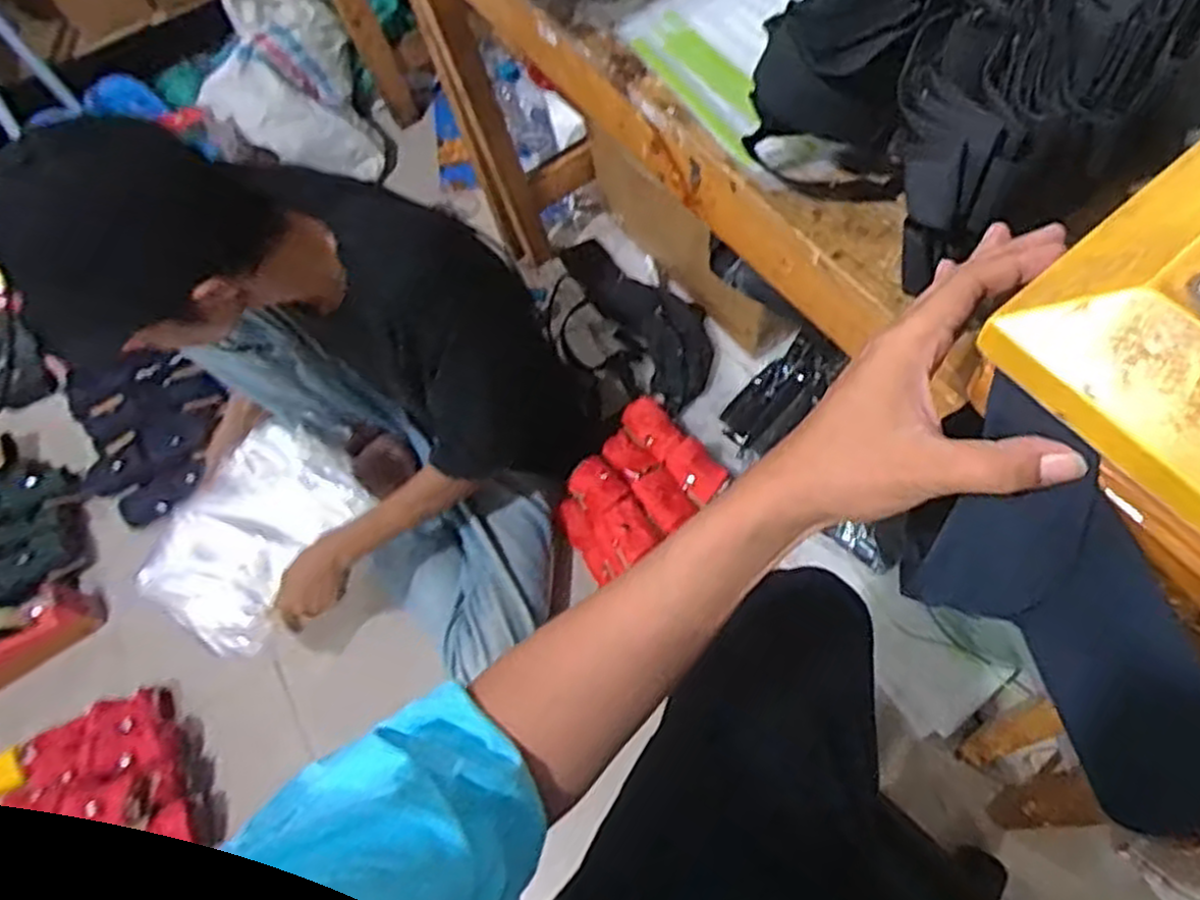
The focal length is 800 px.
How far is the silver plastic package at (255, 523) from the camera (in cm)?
105.8
